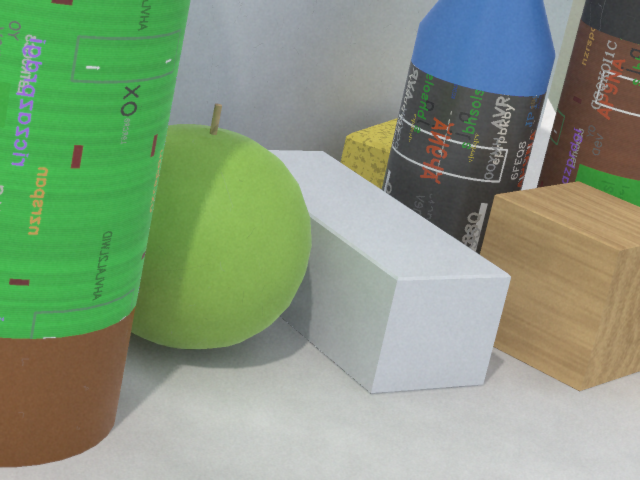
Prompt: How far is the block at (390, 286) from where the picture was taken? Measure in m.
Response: 0.541 m

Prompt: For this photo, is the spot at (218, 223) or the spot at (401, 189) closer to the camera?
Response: the spot at (218, 223)

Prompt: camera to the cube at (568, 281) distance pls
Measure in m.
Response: 0.589 m

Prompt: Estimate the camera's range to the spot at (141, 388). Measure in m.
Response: 0.520 m

